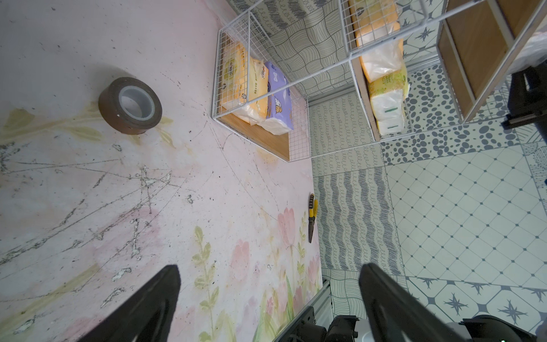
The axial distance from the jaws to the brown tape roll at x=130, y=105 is 17 centimeters.
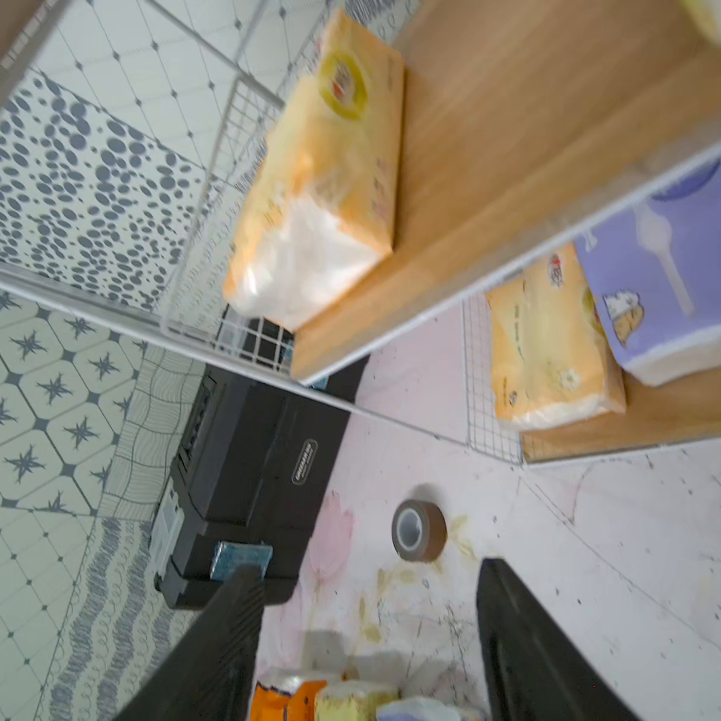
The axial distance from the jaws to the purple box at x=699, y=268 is 17 centimeters.
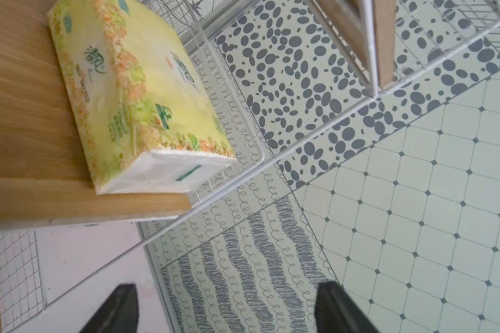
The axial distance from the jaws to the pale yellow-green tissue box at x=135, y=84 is 9 centimeters.
